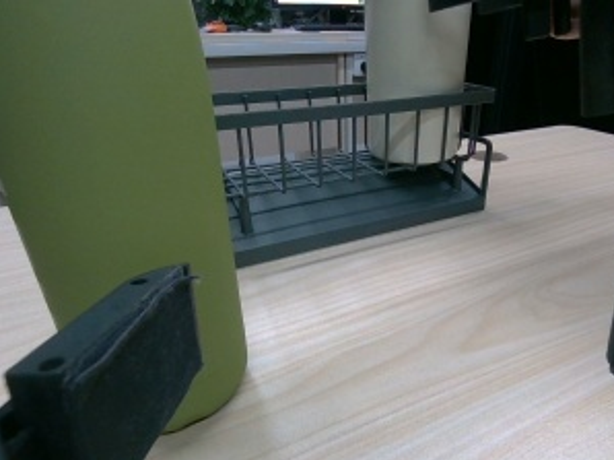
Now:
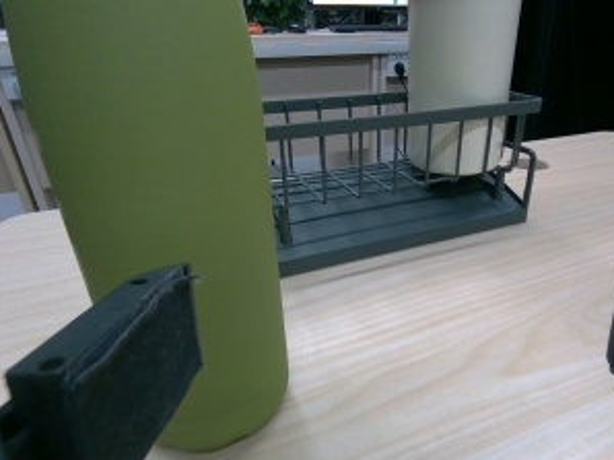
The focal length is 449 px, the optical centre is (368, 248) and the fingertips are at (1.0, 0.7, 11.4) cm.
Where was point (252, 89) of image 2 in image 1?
[201, 79]
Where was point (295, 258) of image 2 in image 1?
[255, 248]
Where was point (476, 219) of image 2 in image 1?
[437, 207]
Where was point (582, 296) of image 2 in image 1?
[535, 276]
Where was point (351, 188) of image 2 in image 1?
[311, 178]
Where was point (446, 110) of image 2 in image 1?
[401, 99]
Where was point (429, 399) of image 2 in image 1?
[386, 375]
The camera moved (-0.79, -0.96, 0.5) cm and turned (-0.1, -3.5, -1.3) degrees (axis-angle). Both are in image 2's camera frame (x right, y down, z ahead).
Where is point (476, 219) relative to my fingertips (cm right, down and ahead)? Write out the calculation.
Match in image 1: (437, 207)
Lens distortion: small
Without the rotation = (437, 207) rotated by (0.1, 3.5, 1.3) degrees = (466, 208)
Disparity in y = 208 − 219 = -11 px
Pixels from centre = 208 − 248 = -40 px
Depth = (focal length × move down − pixels from centre × move ahead) ÷ disparity = (449 × (-0.96) − (-40) × 0.5) ÷ (-11) = (-431.04 − (-20)) ÷ (-11) = -411.04 ÷ (-11) = 37.4 cm
Right of the camera = (x − centre x) × depth ÷ focal length = (476 − 368) × 37.4 ÷ 449 = 9.0 cm
Down from the camera = (y − centre y) × depth ÷ focal length = (219 − 248) × 37.4 ÷ 449 = -2.4 cm
From the fingertips = (right, down, depth) − fingertips = (9.0, -2.4, 37.4) − (1.0, 0.7, 11.4) = (8.0, -3.1, 26.0) cm
If I closed now, would that point be between the fingertips? no
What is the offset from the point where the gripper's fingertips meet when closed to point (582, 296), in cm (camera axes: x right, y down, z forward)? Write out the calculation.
Match in image 1: (535, 276)
Lens distortion: small
Without the rotation = (535, 276) rotated by (0.1, 3.5, 1.3) degrees = (566, 280)
Disparity in x = 566 − 582 = -16 px
Pixels from centre = 566 − 368 = 198 px
Depth = (focal length × move right − pixels from centre × move ahead) ÷ disparity = (449 × (-0.79) − 198 × 0.5) ÷ (-16) = (-354.71 − 99) ÷ (-16) = -453.71 ÷ (-16) = 28.4 cm
Right of the camera = (x − centre x) × depth ÷ focal length = (582 − 368) × 28.4 ÷ 449 = 13.5 cm
Down from the camera = (y − centre y) × depth ÷ focal length = (296 − 248) × 28.4 ÷ 449 = 3.0 cm
From the fingertips = (right, down, depth) − fingertips = (13.5, 3.0, 28.4) − (1.0, 0.7, 11.4) = (12.5, 2.3, 17.0) cm
If I closed now, would that point be between the fingertips? no
